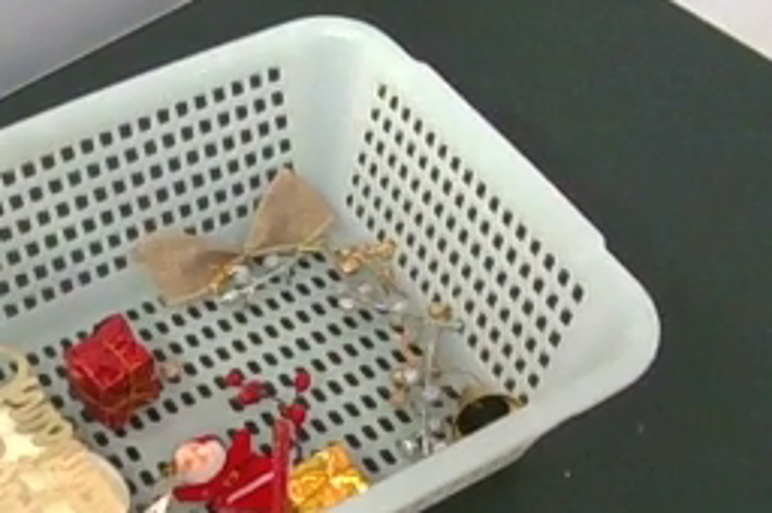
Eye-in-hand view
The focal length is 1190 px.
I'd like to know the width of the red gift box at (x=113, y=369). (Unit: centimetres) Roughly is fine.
4 centimetres.
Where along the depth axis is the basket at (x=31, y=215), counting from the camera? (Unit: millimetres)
583 millimetres.
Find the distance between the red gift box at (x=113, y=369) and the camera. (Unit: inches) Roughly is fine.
22 inches.
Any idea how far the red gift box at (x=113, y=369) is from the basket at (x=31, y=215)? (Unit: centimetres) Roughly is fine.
9 centimetres.
